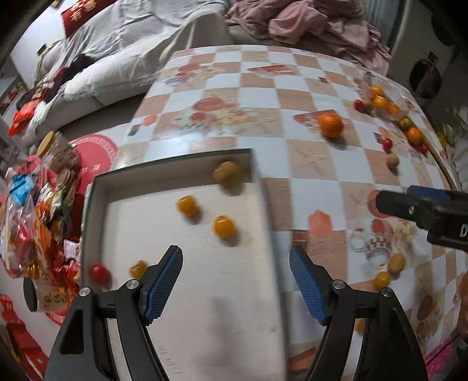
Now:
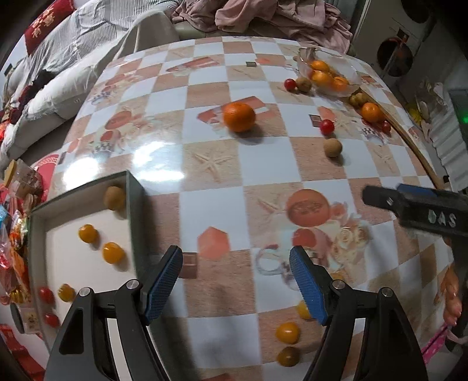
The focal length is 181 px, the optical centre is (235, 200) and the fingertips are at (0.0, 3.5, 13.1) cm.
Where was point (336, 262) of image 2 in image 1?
[396, 248]
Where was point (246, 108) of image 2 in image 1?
[338, 119]
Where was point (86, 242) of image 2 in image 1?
[186, 214]
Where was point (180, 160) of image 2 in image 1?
[284, 151]
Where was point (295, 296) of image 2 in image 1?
[373, 271]
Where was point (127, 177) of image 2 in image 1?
[252, 154]
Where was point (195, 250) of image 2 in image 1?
[306, 228]
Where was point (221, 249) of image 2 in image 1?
[326, 228]
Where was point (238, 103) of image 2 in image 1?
[330, 114]
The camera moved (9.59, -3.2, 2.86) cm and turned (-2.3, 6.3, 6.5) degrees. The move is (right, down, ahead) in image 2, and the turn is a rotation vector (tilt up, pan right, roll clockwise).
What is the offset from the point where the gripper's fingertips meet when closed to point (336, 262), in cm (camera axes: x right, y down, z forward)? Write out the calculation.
Same point in image 1: (396, 248)
Lens distortion: significant, but it mostly cancels in the depth
Corrected for the turn = (396, 248) rotated by (2.3, -6.3, -6.5) degrees = (366, 221)
Shift in y = 221 − 262 = -41 px
Pixels from centre = 221 − 200 = 21 px
Depth = (focal length × move down − pixels from centre × move ahead) ÷ shift = (181 × (-3.2) − 21 × 2.86) ÷ (-41) = (-579.2 − 60.06) ÷ (-41) = -639.26 ÷ (-41) = 15.6 cm
Right of the camera ≈ 10.2 cm
Down from the camera ≈ 6.4 cm
From the fingertips = (right, down, depth) − fingertips = (10.2, 6.4, 15.6) − (0.0, 3.5, 13.1) = (10.2, 2.9, 2.5) cm
Between the fingers? no
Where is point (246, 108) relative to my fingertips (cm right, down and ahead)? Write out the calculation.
Same point in image 1: (338, 119)
Lens distortion: too large to triangulate
Depth ≈ 18.6 cm
Right of the camera ≈ 1.2 cm
Down from the camera ≈ -10.4 cm
From the fingertips = (right, down, depth) − fingertips = (1.2, -10.4, 18.6) − (0.0, 3.5, 13.1) = (1.2, -13.9, 5.5) cm
Between the fingers? no
